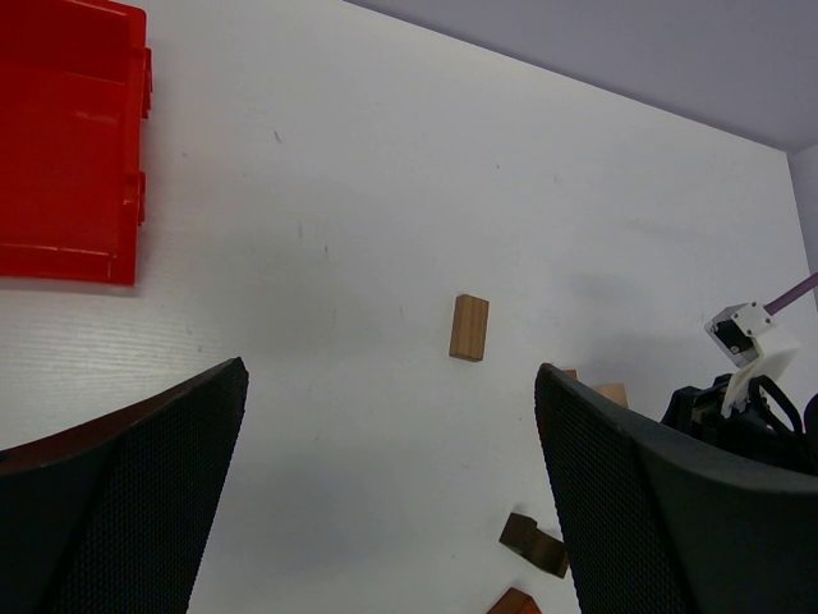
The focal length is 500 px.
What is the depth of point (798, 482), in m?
0.064
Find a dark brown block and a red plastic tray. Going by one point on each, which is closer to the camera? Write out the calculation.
Dark brown block: at (469, 325), depth ≈ 47.8 cm
Red plastic tray: at (74, 56), depth ≈ 36.3 cm
Comparison: 36.3 < 47.8
Answer: red plastic tray
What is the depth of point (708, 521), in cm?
6.1
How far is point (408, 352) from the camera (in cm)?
45.8
